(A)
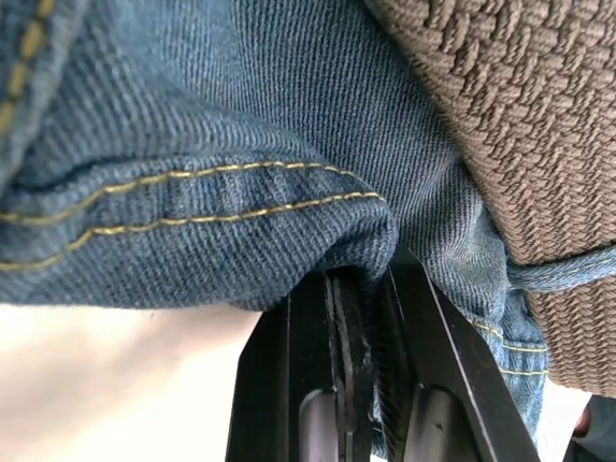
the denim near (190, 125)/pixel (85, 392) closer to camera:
denim near (190, 125)
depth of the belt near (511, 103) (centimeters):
7.4
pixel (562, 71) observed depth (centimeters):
6.8
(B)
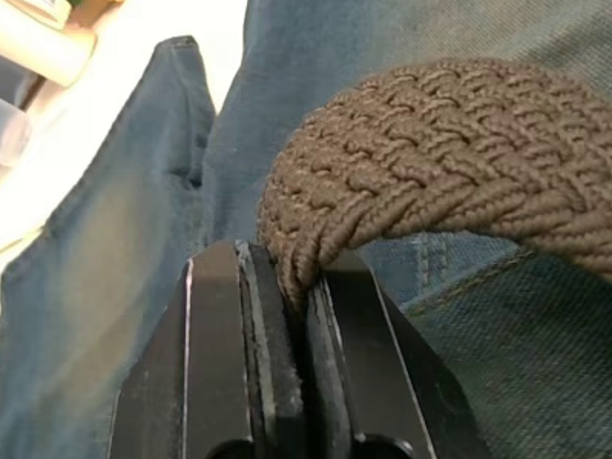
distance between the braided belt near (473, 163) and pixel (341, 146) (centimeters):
1.6
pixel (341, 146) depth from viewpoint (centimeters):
7.6
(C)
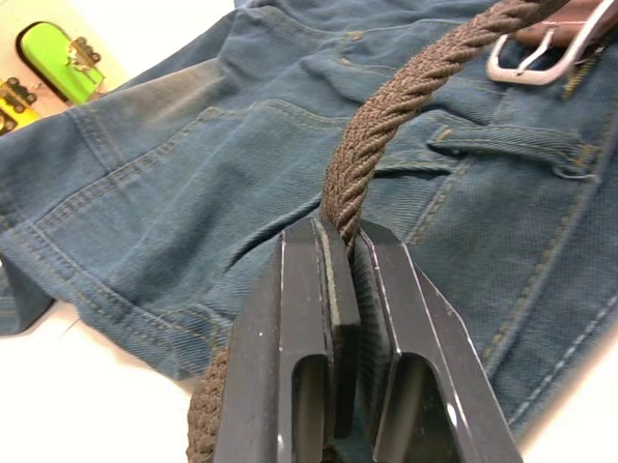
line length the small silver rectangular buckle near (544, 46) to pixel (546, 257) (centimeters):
9.6
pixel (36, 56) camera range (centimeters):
36.8
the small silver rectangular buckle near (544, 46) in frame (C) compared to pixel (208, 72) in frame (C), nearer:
small silver rectangular buckle near (544, 46) in frame (C)
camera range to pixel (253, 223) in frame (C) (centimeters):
19.2
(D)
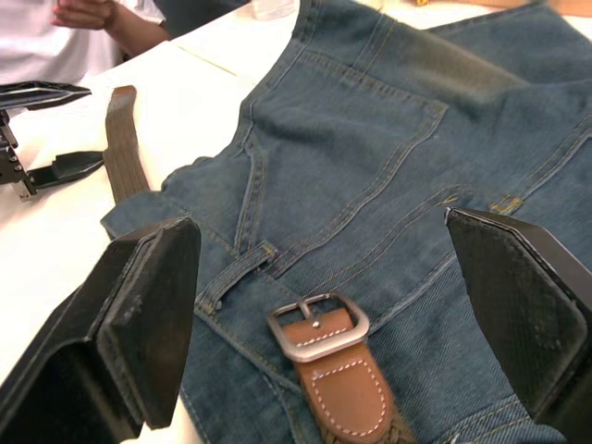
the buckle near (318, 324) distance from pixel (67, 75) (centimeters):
79.9
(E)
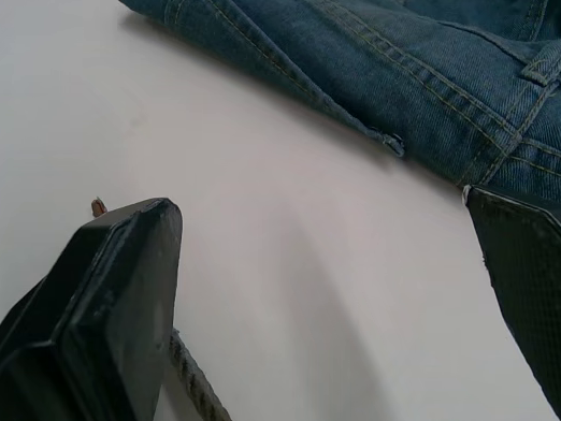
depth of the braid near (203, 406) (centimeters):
12.5
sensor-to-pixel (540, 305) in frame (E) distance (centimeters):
7.2
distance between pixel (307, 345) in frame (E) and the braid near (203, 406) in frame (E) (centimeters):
3.9
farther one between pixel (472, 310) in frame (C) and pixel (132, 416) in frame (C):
pixel (132, 416) in frame (C)
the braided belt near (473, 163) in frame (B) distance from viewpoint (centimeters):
6.9
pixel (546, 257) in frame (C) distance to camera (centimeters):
11.8
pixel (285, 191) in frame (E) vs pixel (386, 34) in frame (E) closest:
pixel (285, 191) in frame (E)
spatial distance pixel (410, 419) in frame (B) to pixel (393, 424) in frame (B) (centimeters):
0.2
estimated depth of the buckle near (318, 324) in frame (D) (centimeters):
17.1
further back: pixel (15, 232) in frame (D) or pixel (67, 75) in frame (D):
pixel (67, 75) in frame (D)
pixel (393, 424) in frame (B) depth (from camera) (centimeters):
5.9
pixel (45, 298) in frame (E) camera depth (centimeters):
5.9
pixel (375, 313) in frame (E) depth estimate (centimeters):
15.4
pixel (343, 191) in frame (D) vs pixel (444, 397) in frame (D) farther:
pixel (343, 191) in frame (D)
